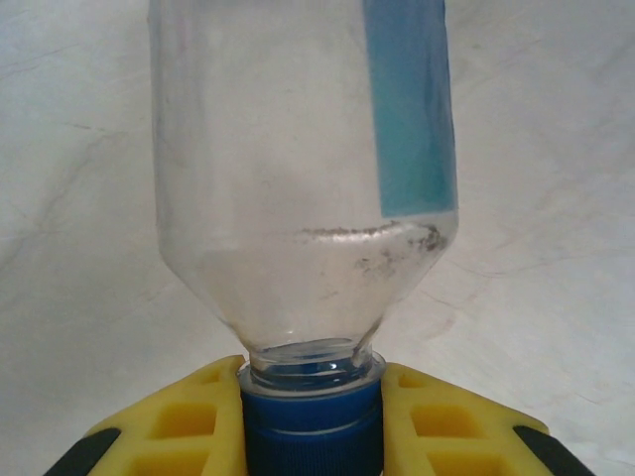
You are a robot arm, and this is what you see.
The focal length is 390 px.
From the viewpoint of this photo, the spot at pixel 219,331 is 21.3 centimeters away.
Judging by eye, the spot at pixel 409,397 is 7.2 centimeters from the camera.
Of the spot at pixel 64,79 and the spot at pixel 122,338, the more distant from the viewpoint is the spot at pixel 64,79.
The estimated depth of the spot at pixel 427,284 from the camera is 24.3 centimeters.
